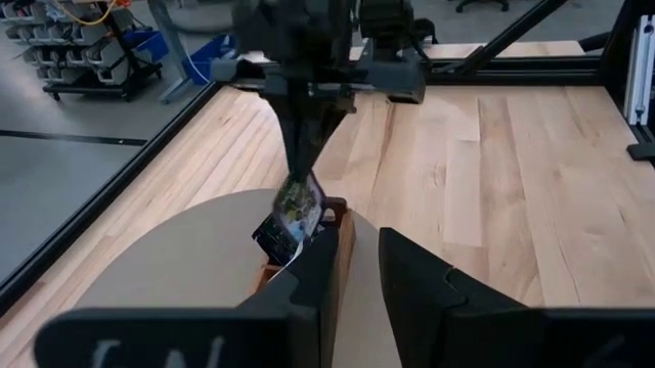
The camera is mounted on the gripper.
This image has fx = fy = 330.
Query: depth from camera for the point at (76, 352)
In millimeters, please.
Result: 35
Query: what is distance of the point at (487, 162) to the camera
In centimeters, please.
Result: 45.2
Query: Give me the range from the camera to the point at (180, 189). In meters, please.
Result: 0.499
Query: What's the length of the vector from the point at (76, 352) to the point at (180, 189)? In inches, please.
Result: 19.9
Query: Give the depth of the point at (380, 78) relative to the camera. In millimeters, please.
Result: 230
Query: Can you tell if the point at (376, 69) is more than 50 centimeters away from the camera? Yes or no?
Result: No
